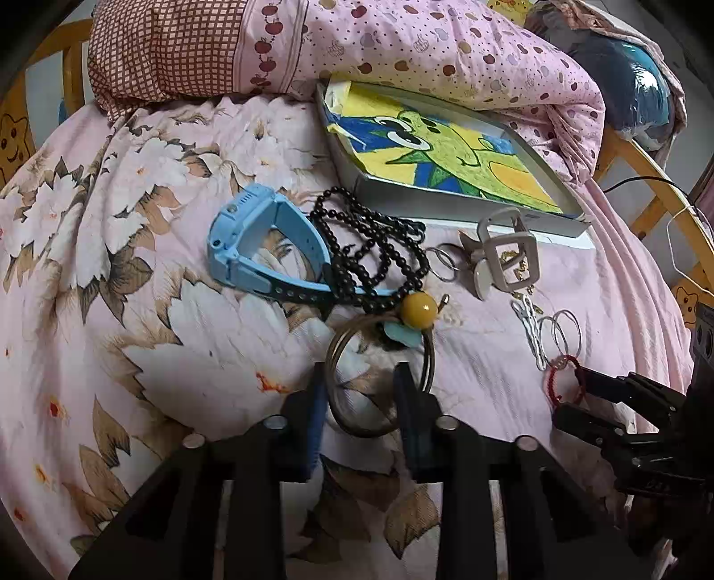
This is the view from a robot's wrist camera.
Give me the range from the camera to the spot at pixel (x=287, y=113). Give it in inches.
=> 10.1 inches.
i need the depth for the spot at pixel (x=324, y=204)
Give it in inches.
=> 7.2 inches.
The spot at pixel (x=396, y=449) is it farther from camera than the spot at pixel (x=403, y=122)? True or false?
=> False.
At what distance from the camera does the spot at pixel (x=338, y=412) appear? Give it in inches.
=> 4.3 inches.
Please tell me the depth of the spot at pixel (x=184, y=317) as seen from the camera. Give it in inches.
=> 4.4 inches.
